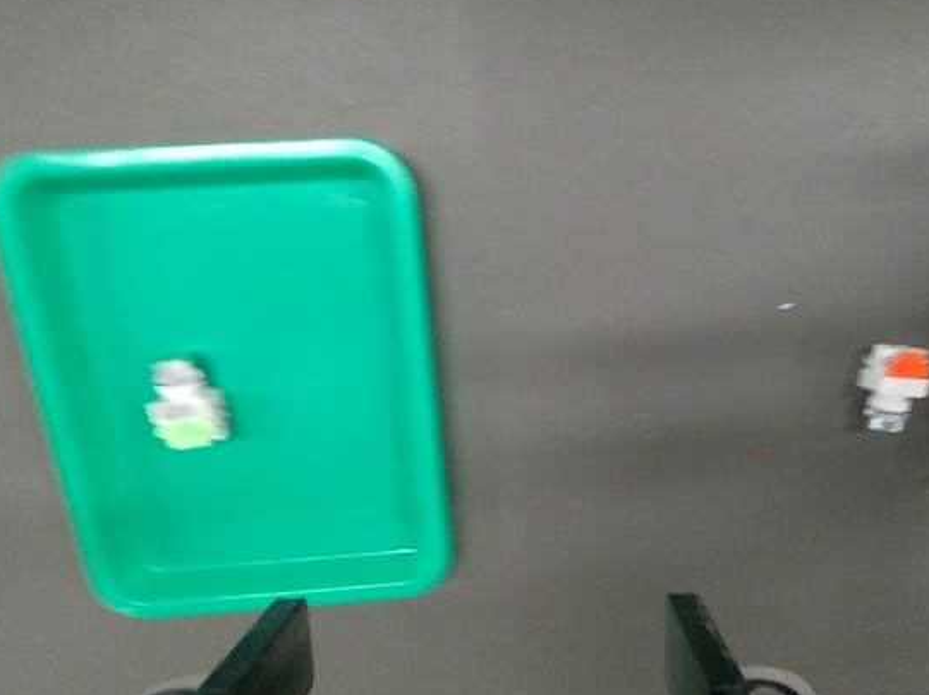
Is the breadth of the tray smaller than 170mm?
no
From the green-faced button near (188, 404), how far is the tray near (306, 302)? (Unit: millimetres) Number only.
106
